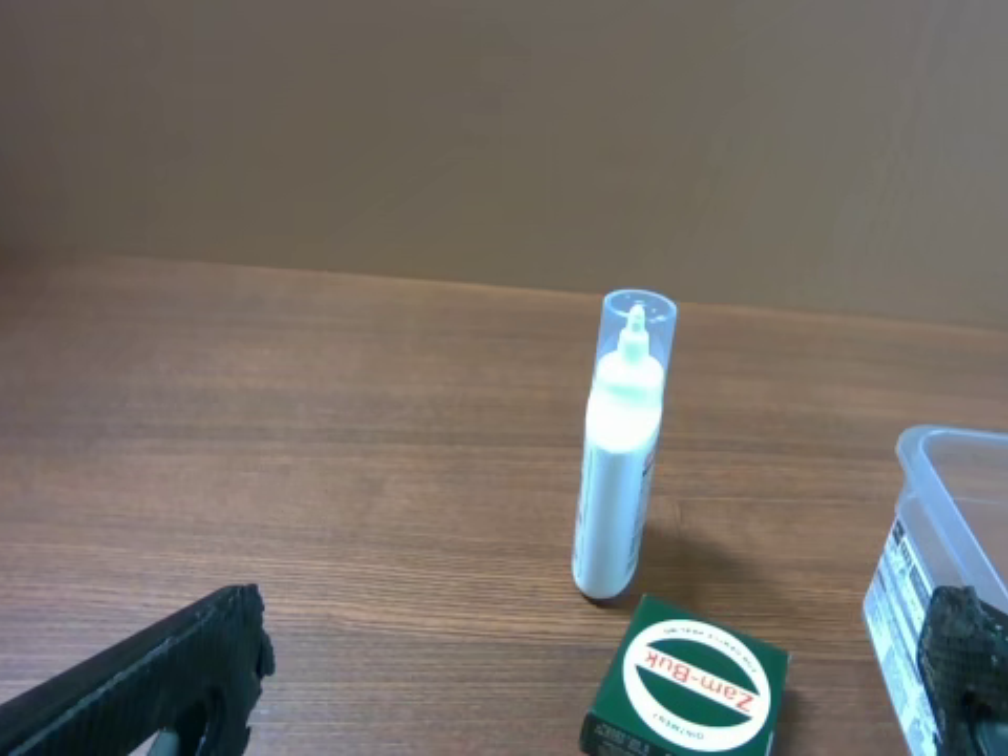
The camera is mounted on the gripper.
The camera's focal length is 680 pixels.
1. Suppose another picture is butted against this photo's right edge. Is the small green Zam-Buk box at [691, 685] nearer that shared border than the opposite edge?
yes
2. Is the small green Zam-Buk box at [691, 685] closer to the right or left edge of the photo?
right
